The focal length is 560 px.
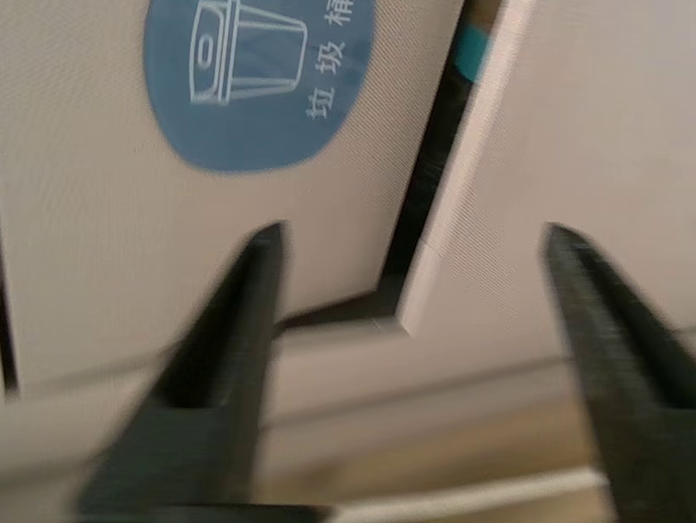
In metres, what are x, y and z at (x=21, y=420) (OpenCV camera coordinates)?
(-0.140, 0.068, 0.244)

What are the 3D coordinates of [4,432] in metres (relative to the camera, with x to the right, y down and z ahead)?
(-0.146, 0.073, 0.243)

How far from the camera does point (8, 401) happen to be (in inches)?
9.28

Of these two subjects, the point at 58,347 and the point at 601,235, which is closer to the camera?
the point at 58,347

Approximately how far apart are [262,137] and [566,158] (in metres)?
0.183

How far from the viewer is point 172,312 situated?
259 mm

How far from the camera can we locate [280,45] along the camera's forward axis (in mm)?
216

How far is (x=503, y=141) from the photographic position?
0.948 feet

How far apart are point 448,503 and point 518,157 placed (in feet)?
0.746

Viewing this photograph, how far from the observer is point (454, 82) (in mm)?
270

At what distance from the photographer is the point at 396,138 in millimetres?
277

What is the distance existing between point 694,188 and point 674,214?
0.024 m

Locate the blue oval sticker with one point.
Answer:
(259, 54)

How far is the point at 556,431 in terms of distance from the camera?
424 mm

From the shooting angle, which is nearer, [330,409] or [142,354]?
[142,354]

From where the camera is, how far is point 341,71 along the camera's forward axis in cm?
23.8

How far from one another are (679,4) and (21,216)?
0.325 metres
